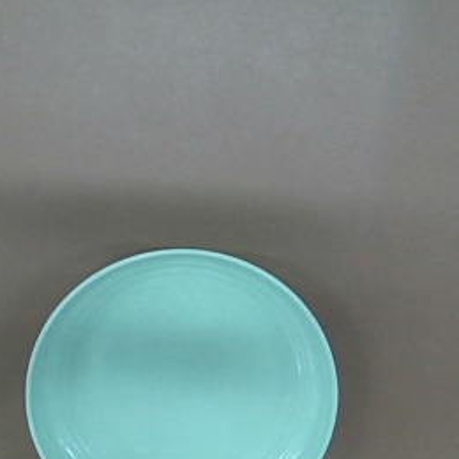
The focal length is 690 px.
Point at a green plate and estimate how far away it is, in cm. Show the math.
Pixel: (180, 380)
Edges: (27, 394), (336, 394)
Span in pixels = 336 - 27 = 309 px
Physical span ≈ 19.6 cm
Distance from the camera = focal length * physical span / span in pixels = 690 * 19.6 / 309 = 43.8 cm
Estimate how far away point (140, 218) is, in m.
0.436
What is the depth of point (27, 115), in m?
0.422
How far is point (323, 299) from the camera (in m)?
0.448
